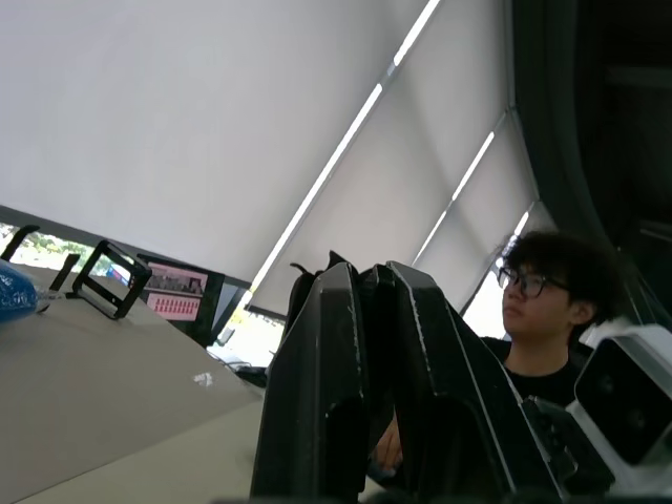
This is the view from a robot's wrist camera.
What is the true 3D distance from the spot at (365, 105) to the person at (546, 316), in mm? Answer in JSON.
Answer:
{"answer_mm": 1047}
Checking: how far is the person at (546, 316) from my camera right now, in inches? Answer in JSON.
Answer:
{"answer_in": 32.8}
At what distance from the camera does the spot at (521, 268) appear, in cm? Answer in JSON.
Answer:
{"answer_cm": 85.1}
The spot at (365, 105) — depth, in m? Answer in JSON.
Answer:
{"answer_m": 1.564}
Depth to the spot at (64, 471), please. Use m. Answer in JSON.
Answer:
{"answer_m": 0.323}
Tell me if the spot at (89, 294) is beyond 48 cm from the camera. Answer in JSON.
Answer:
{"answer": true}
